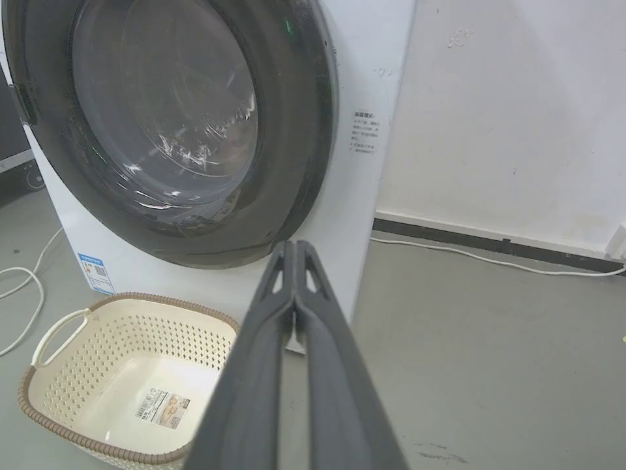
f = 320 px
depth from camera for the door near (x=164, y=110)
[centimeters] about 46.8 cm
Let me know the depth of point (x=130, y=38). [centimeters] about 40.9 cm
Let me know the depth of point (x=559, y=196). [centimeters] about 87.2 cm
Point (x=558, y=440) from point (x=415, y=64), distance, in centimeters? about 81.9 cm
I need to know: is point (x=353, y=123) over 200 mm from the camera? yes
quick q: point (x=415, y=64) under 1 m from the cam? yes
